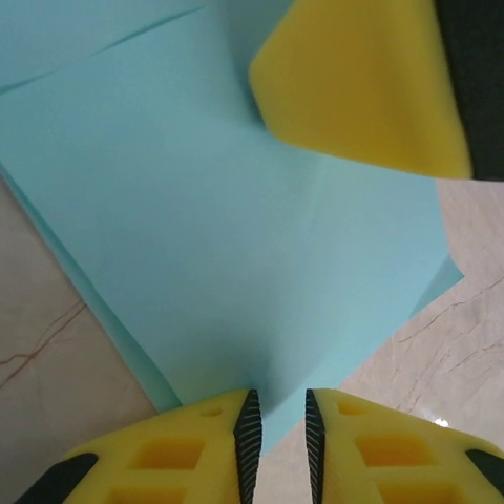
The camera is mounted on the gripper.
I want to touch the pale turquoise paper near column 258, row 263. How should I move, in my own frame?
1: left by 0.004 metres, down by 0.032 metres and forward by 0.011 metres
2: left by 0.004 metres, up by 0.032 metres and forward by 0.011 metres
2
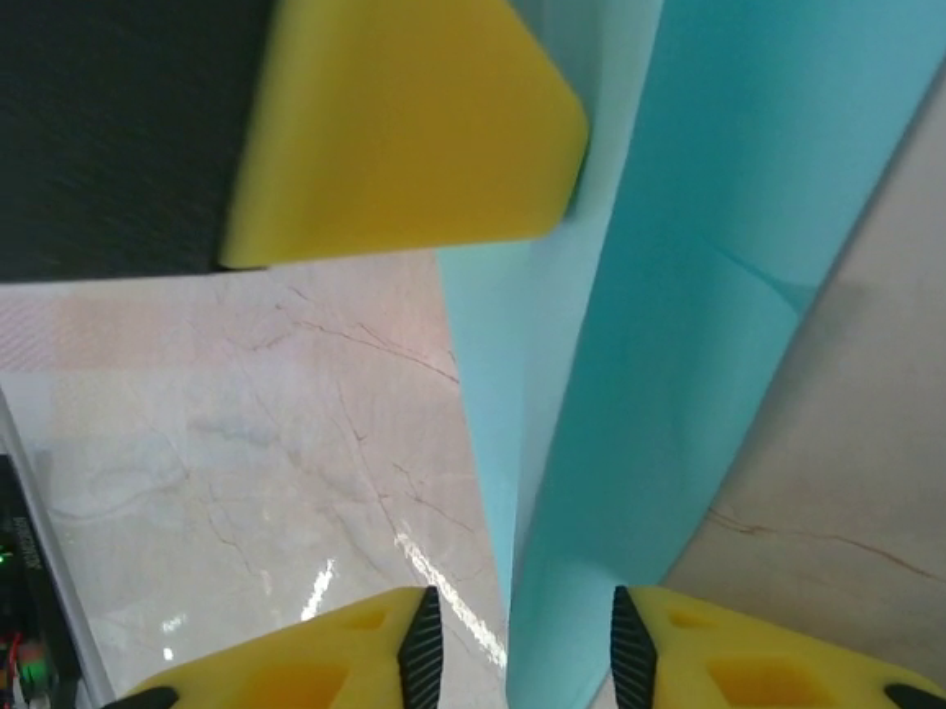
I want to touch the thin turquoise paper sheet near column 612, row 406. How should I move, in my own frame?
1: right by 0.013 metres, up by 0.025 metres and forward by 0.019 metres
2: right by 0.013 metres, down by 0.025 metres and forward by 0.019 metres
1
